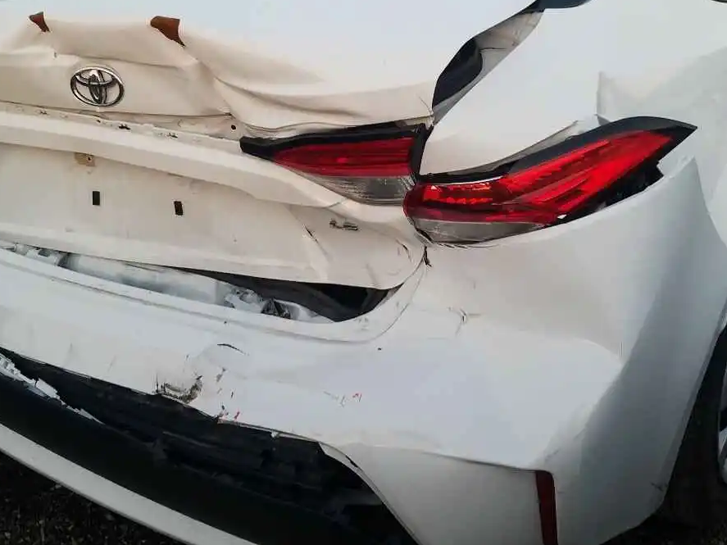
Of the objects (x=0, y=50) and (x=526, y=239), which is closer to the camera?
(x=526, y=239)

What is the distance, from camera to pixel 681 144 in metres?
1.61

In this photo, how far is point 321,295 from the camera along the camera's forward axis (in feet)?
5.44

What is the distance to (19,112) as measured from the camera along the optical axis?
5.92 feet

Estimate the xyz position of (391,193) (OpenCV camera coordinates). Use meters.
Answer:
(0.04, -0.12, 1.49)

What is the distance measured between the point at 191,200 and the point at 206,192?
0.12 ft

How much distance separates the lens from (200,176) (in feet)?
5.30

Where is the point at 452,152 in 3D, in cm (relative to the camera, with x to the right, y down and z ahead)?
(13, -18, 143)

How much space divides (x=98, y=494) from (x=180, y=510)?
0.22 m

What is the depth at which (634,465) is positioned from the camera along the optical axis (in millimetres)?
1638

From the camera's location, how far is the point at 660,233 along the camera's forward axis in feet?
5.08

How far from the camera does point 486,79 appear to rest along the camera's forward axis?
1.49 meters

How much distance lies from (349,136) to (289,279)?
289 mm

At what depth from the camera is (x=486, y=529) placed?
5.05 ft

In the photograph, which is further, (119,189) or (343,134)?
(119,189)

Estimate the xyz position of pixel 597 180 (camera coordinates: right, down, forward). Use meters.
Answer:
(0.35, -0.14, 1.47)

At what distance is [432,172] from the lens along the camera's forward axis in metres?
1.45

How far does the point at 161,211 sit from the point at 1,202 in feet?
1.26

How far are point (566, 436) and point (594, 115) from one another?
1.59ft

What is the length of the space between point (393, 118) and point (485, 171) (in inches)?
6.1
